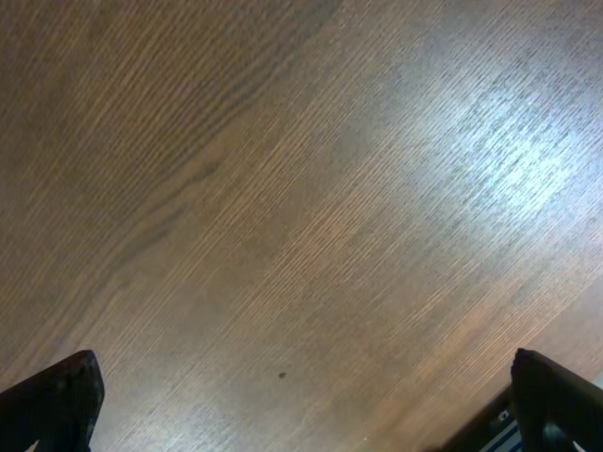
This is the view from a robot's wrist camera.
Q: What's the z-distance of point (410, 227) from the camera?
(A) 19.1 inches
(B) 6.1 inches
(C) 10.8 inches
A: (C) 10.8 inches
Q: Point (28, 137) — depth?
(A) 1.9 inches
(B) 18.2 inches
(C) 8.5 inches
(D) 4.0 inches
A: (C) 8.5 inches
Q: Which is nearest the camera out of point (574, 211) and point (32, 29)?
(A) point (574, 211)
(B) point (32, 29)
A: (B) point (32, 29)
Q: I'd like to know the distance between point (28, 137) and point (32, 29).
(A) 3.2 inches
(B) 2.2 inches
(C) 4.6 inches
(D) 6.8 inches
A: (B) 2.2 inches
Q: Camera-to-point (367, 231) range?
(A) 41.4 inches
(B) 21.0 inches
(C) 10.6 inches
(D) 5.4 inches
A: (C) 10.6 inches
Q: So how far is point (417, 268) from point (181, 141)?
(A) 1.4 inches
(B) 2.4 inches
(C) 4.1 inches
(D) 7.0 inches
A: (D) 7.0 inches
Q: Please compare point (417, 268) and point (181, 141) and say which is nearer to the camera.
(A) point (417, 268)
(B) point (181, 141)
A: (B) point (181, 141)
